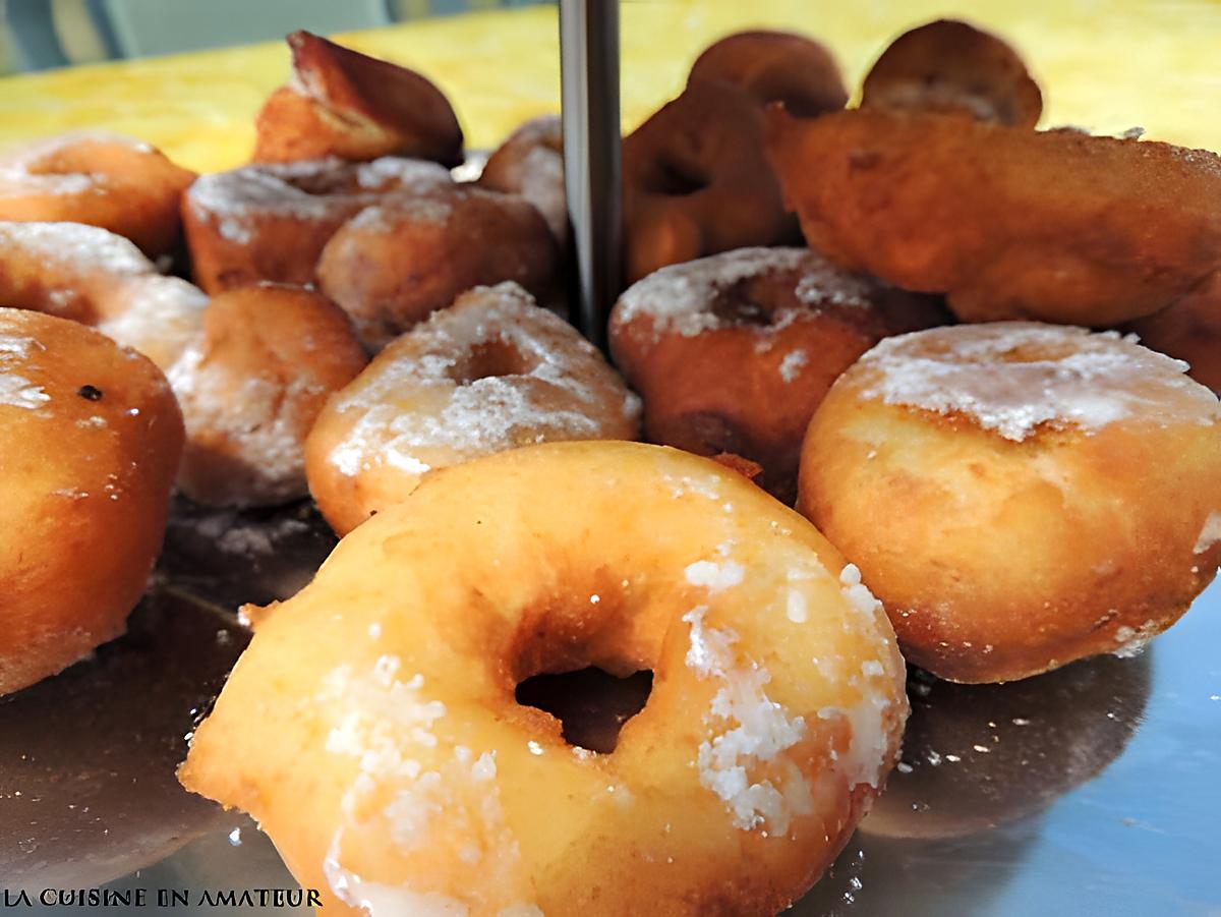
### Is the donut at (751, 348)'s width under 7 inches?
Yes.

